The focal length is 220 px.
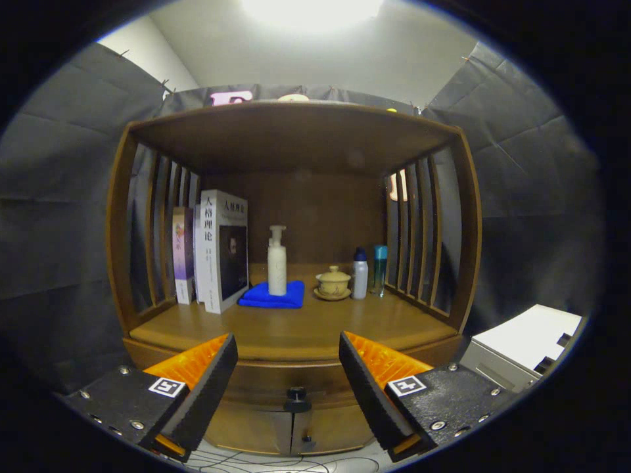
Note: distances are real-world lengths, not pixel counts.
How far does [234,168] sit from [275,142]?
0.625 ft

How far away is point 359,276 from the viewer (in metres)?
0.466

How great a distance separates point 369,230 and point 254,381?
504 mm

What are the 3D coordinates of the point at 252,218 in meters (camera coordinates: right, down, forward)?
(-0.162, -0.055, 0.543)

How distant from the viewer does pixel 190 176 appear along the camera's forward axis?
45.0cm

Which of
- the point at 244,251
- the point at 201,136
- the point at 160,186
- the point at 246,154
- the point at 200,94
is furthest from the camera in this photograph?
the point at 200,94

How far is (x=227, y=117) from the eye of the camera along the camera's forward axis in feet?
0.764

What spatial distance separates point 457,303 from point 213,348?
0.347 meters

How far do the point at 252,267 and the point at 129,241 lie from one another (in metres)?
0.589

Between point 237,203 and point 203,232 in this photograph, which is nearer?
point 203,232

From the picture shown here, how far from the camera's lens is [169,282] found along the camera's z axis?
0.342 m

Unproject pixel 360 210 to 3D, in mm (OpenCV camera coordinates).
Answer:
(126, -83, 587)

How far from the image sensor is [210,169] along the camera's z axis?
463mm

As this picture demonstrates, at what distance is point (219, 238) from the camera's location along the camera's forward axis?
35.6cm

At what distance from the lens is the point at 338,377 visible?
0.223 metres

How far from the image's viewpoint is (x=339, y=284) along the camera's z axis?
1.490 feet

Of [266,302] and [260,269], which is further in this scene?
[260,269]

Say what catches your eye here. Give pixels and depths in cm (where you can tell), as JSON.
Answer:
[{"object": "folded blue cloth", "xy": [269, 301], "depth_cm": 40.9}, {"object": "small lidded cup", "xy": [333, 283], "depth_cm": 45.2}, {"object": "wooden cabinet", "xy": [122, 263], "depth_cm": 20.6}, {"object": "white box", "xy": [524, 345]}, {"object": "dark knob", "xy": [296, 396], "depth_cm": 21.3}, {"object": "white pump bottle", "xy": [277, 261], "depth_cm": 45.6}]
